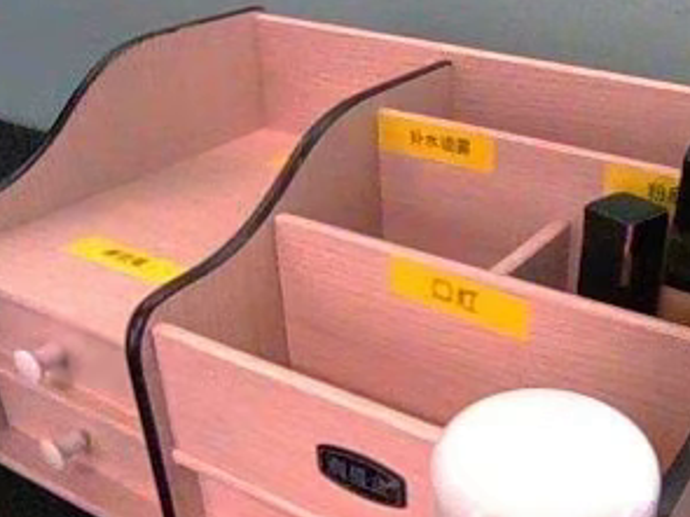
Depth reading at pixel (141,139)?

41.2 cm from the camera.

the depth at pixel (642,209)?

The depth is 26.5 cm.

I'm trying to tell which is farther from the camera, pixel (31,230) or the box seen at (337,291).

Pixel (31,230) lies farther out.

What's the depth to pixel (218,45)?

The camera is 43.2 cm from pixel (218,45).

